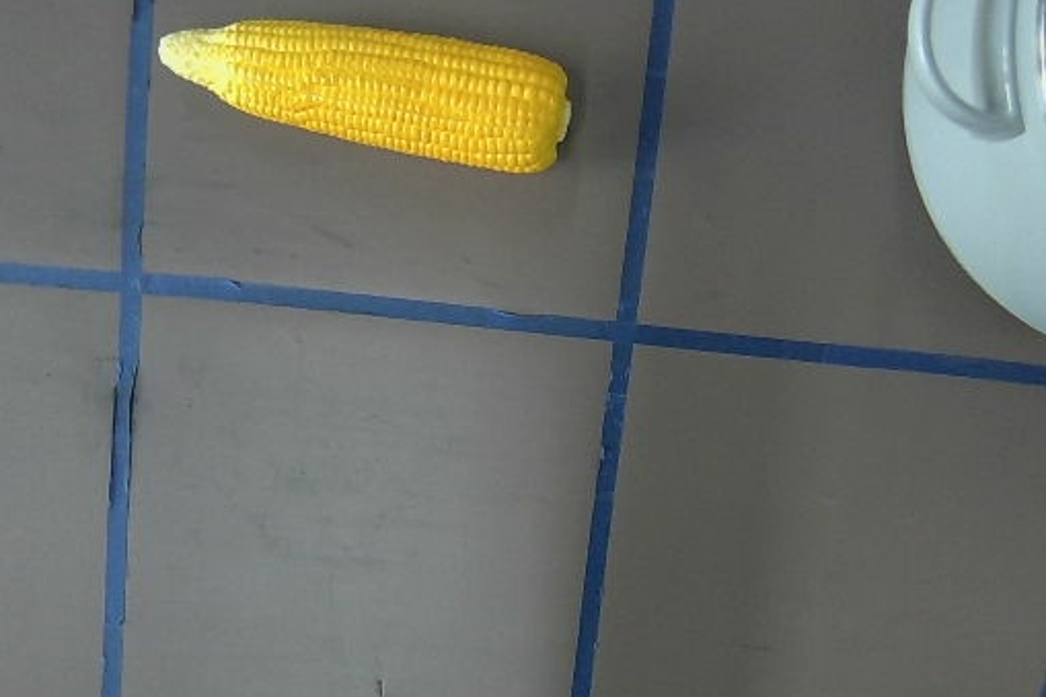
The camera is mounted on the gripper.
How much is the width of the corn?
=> The estimated width of the corn is 4.7 cm.
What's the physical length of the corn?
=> The physical length of the corn comes to roughly 18.5 cm.
